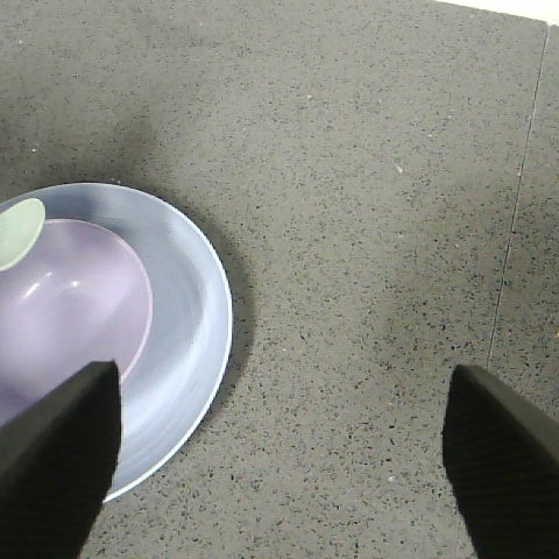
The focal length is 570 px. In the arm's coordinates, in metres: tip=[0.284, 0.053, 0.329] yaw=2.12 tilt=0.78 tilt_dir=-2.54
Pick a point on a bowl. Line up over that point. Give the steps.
Bowl: pixel (21, 326)
Going straight down, the gripper lands at: (303, 475)
Gap right in the image ≈ -0.196 m
Gap up in the image ≈ 0.096 m
Image right, in the arm's axes = (cos(yaw), sin(yaw)) = (cos(2.12), sin(2.12)) = (-0.522, 0.853)
Image up, in the arm's axes = (-sin(yaw), cos(yaw)) = (-0.853, -0.522)
Move = gap right × image right + gap up × image up = -0.196 × (-0.522, 0.853) + 0.096 × (-0.853, -0.522) = (0.020, -0.217) m
New position = tip + move = (0.284, 0.053) + (0.020, -0.217) = (0.304, -0.164) m
Distance to move = √(0.020² + (-0.217)²) = 0.218 m
Lined up before moving (within 0.02 m)? 0.218 ≥ 0.02, so no
